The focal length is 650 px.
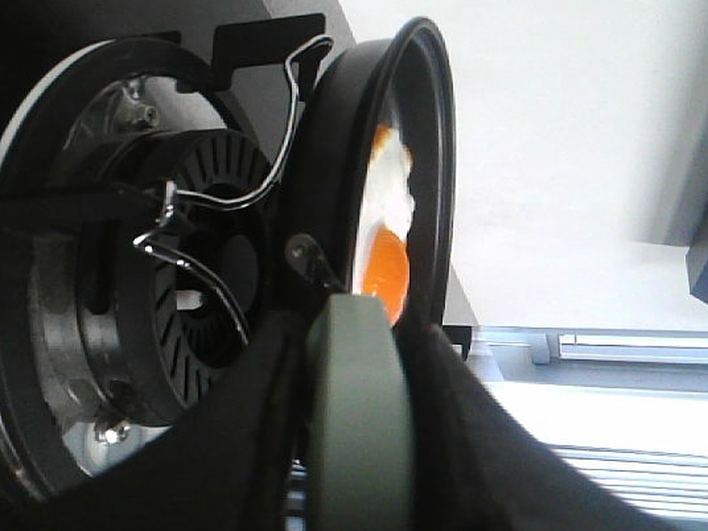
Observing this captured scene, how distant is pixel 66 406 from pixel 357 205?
0.110 m

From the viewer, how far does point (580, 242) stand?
85.9 cm

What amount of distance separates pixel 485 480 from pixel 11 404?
16.0 cm

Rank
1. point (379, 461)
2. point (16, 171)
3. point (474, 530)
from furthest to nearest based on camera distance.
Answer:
point (16, 171) → point (379, 461) → point (474, 530)

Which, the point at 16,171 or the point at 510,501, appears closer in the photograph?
the point at 510,501

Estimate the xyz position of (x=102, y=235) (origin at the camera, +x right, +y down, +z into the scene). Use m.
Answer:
(-0.078, -0.009, 0.203)

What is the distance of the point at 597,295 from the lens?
105.4 cm

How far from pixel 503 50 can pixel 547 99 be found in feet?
0.266

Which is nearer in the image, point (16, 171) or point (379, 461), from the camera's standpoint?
point (379, 461)

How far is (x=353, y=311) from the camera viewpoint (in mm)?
113

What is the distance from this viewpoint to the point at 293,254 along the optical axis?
18.9 cm

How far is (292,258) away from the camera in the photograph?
0.619 feet

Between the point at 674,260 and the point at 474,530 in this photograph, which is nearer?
the point at 474,530

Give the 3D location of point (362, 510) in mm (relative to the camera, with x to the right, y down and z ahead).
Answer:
(1, 31, 87)

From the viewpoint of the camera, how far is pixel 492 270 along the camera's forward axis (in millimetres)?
978

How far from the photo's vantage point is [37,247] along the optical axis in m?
0.190

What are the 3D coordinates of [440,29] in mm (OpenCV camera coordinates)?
(67, -181, 488)

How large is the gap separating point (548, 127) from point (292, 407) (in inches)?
21.94

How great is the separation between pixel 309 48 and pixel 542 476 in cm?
21.0

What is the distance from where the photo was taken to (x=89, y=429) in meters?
0.217

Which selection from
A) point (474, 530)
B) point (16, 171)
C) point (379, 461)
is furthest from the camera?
point (16, 171)

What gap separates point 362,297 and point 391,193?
0.183 m

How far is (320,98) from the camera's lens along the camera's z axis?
8.38 inches
